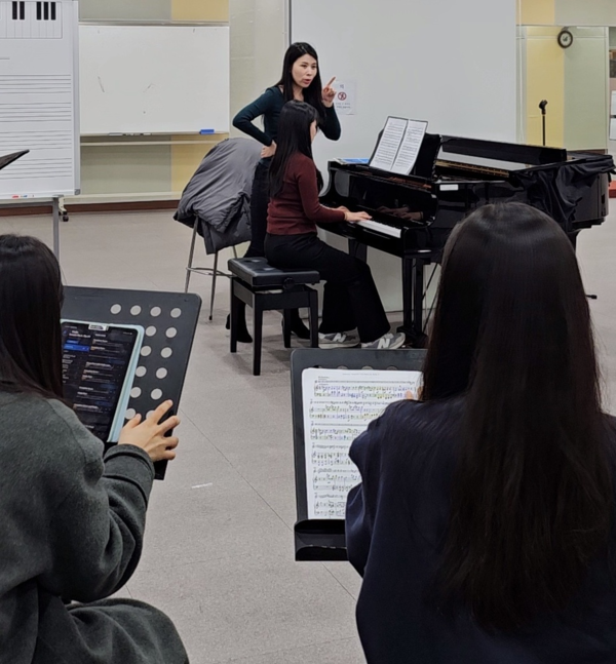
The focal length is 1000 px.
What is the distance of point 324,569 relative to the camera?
2898 mm

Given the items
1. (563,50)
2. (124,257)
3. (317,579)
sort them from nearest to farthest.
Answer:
(317,579) → (124,257) → (563,50)

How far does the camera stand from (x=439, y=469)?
1.22 metres

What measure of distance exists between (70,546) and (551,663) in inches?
24.3

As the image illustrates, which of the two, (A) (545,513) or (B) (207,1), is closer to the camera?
(A) (545,513)

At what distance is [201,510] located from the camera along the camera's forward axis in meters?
3.27

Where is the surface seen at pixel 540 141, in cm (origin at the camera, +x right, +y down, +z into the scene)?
(304, -249, 1309)

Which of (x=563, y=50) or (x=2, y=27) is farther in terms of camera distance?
(x=563, y=50)

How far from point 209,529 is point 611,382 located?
2229 millimetres

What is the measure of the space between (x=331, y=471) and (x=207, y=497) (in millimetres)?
1855

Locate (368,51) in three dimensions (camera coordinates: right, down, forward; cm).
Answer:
(34, -157, 561)

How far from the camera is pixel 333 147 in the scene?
5.69 meters

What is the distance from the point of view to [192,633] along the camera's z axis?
2.54 m

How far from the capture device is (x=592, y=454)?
1207 millimetres

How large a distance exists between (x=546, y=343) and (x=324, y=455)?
52cm

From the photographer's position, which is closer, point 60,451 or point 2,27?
point 60,451

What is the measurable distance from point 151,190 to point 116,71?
1.30 metres

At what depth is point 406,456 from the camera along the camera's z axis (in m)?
1.24

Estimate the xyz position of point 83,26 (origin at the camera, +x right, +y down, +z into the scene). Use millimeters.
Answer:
(-2168, -2957, 9688)

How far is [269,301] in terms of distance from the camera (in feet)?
15.5

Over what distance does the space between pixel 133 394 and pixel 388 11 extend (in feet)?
14.4

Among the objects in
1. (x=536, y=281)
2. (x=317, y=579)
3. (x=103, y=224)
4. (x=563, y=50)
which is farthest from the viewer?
(x=563, y=50)

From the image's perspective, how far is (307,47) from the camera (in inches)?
200
